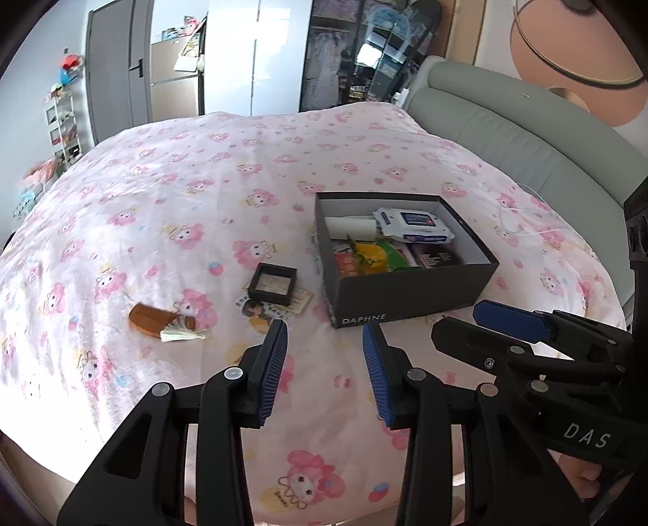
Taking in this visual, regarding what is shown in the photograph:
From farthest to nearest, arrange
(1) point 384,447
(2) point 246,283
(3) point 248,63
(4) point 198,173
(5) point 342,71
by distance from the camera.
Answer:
(5) point 342,71
(3) point 248,63
(4) point 198,173
(2) point 246,283
(1) point 384,447

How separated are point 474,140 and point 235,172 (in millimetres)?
928

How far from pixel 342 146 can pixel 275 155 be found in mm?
286

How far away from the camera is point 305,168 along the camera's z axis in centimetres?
75.1

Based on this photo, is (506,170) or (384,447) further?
(506,170)

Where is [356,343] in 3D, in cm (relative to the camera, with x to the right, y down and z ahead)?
(5.1, 12.0, 35.7)

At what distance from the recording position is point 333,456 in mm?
229

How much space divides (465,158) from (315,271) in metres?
0.792

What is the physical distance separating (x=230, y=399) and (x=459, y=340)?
0.329 feet

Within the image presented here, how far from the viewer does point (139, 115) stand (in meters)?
1.707

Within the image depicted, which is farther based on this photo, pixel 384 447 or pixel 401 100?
pixel 401 100

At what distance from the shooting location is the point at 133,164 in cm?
68.7

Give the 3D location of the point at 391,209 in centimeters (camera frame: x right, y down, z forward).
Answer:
(14.7, -11.3, 50.7)

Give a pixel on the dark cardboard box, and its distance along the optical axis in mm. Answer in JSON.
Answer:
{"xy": [409, 292], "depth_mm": 357}

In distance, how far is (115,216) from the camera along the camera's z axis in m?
0.458

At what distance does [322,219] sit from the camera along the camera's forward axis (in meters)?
0.412

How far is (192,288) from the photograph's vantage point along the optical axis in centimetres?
37.7

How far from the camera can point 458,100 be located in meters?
0.902
